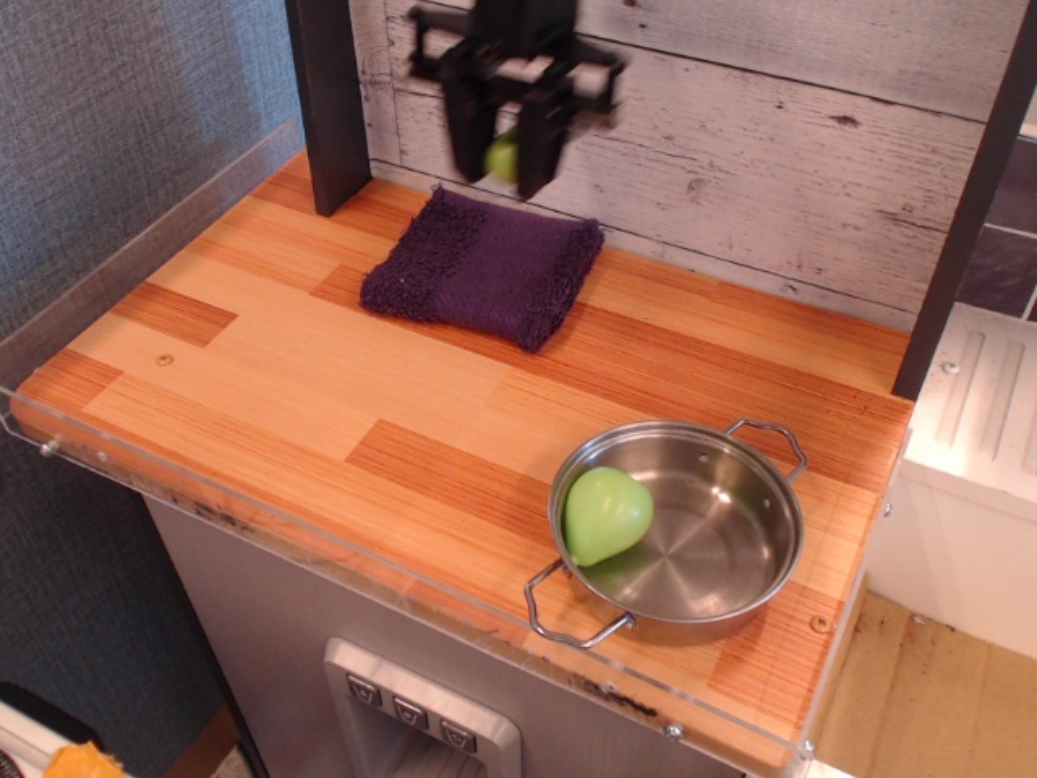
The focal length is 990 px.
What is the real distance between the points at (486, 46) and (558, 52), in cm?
3.0
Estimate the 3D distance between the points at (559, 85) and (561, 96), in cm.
0.5
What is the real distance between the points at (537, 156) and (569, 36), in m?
0.05
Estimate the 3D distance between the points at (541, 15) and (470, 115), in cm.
5.4
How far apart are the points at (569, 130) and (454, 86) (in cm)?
5.4
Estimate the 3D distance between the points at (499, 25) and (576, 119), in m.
0.05
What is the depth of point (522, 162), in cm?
42.9
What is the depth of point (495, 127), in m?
0.46
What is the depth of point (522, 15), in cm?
39.2
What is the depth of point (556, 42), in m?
0.41
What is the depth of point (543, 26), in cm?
40.6
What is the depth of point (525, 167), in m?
0.43
